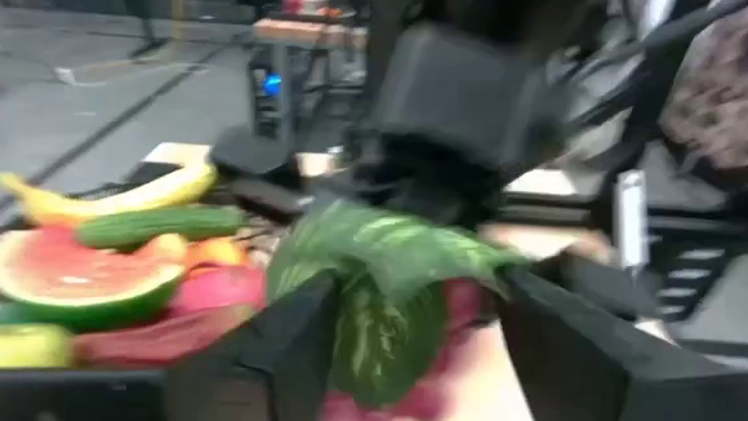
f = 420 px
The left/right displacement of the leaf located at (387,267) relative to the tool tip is 0.3in to the left.
